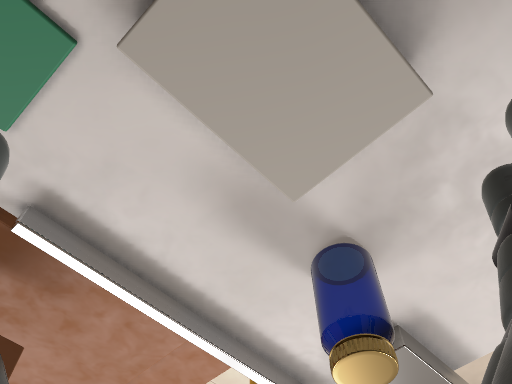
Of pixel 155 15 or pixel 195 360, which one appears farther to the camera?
pixel 195 360

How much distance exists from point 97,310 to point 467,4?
1.748 ft

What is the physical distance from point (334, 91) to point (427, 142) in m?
0.128

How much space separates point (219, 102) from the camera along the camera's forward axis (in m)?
0.298

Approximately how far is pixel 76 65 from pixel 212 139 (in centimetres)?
11.5

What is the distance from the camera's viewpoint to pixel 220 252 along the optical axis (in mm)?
446

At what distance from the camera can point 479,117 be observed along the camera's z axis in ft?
1.210

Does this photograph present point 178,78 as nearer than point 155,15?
No

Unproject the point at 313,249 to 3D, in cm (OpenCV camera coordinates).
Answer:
(5.5, 5.5, 44.4)

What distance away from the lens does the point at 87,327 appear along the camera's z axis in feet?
2.046

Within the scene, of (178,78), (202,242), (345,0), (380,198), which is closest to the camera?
(345,0)

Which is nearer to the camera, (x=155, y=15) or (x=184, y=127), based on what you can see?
(x=155, y=15)

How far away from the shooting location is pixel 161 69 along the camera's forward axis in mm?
286

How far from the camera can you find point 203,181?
402 mm

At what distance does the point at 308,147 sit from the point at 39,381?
60.1 cm

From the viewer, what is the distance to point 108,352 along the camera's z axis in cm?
65.2

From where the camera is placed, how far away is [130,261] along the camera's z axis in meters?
0.452

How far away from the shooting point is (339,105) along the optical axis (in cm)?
29.9

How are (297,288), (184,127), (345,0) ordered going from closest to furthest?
(345,0), (184,127), (297,288)

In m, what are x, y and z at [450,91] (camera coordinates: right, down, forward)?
(0.149, -0.077, 0.357)

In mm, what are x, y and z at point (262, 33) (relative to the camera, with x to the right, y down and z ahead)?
(4, -93, 274)

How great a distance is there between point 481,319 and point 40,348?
56.5 centimetres

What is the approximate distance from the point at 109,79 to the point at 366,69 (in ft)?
0.622
